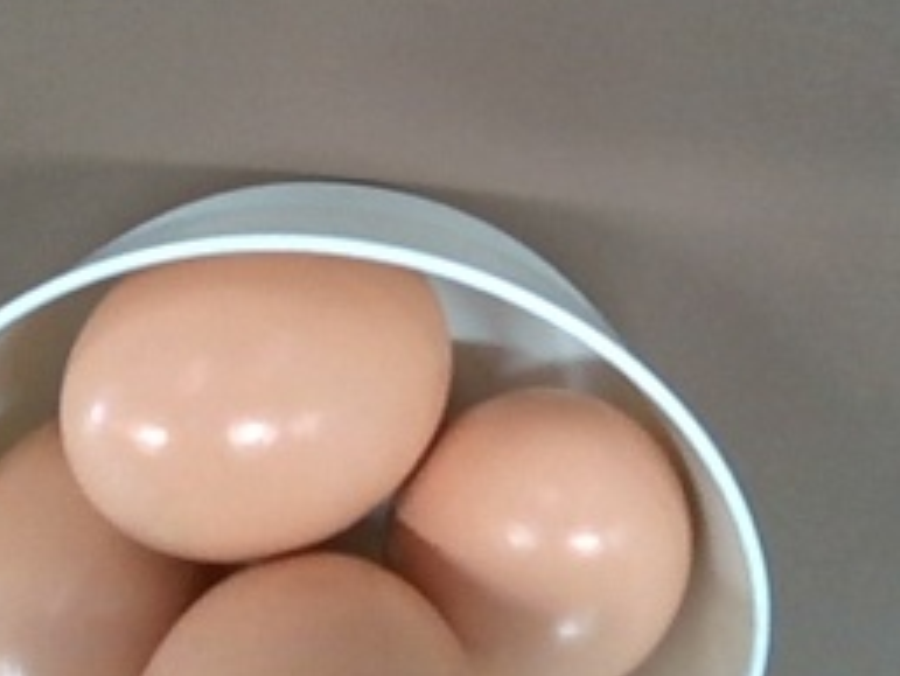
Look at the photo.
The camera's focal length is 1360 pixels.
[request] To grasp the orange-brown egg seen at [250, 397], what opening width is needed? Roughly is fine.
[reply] 2 inches
